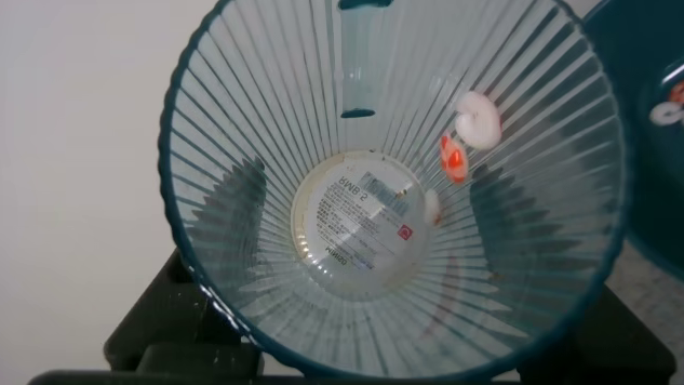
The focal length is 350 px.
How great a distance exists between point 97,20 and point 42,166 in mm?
154

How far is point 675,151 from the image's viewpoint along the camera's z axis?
254 millimetres

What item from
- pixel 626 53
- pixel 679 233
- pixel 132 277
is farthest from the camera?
pixel 132 277

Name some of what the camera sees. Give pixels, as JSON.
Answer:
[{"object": "ribbed cup", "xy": [267, 127]}]

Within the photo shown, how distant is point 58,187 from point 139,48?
0.158m

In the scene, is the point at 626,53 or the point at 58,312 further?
the point at 58,312

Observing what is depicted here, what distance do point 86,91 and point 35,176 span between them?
0.330ft

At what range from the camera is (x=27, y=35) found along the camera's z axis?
1.135 ft

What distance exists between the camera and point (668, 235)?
0.715 ft

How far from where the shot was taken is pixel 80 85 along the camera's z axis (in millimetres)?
334

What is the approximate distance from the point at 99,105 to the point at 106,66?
0.038m

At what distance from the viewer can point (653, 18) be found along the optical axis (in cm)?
23.8

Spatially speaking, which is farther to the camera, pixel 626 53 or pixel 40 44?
pixel 40 44

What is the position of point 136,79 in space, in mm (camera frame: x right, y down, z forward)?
(-195, -107, 325)

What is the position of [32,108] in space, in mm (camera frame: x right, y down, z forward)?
(-311, -84, 341)

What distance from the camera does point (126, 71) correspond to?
327 millimetres

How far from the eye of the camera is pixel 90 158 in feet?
1.081

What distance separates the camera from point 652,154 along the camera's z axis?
0.849 feet
